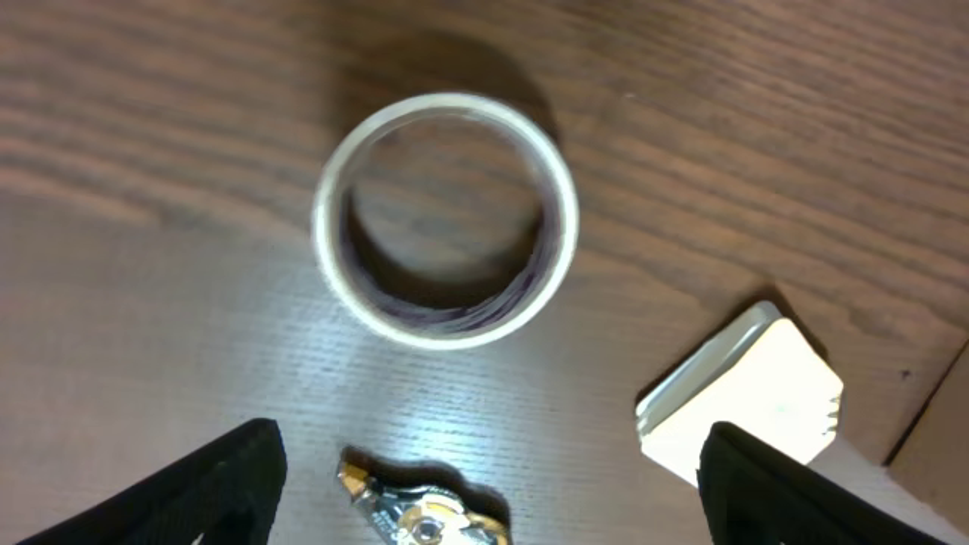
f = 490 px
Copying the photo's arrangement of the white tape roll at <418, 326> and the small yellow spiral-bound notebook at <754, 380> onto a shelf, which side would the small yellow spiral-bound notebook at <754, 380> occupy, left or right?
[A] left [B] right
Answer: [B] right
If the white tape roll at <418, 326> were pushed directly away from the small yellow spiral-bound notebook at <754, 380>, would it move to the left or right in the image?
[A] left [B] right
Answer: [A] left
